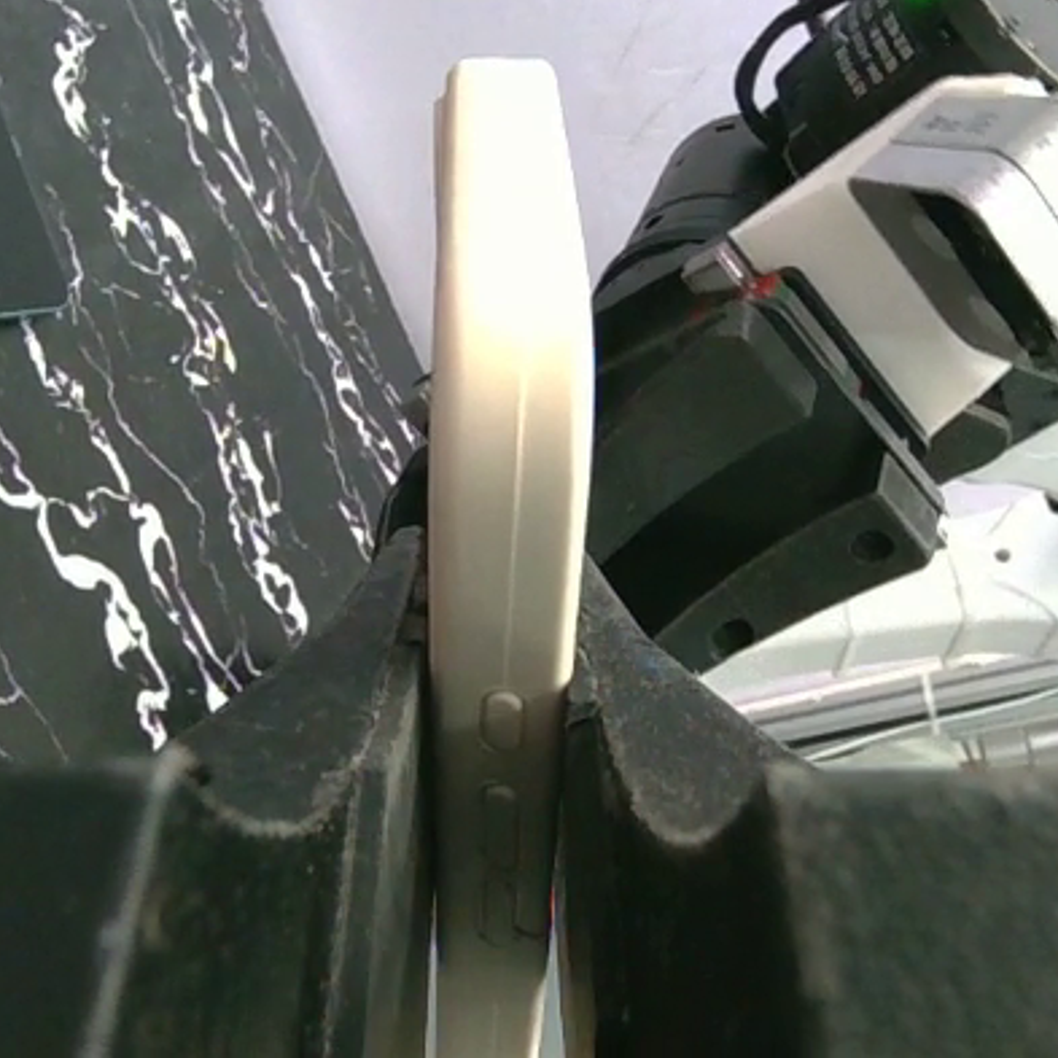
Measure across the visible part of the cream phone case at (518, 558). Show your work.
True size ≈ 1.2 cm
Opposite edges: (430, 556), (581, 561)
Size in the image = √((581 − 430)² + (561 − 556)²) = 151 px
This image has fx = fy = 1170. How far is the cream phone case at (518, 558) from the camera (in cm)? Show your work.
Depth = focal length × true size / size in the image = 1170 × 1.2 / 151 = 9.3 cm
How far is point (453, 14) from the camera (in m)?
0.72
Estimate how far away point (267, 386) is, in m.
0.57
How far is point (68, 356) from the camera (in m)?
0.44
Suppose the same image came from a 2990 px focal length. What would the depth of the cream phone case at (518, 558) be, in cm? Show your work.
Depth = focal length × true size / size in the image = 2990 × 1.2 / 151 = 23.8 cm
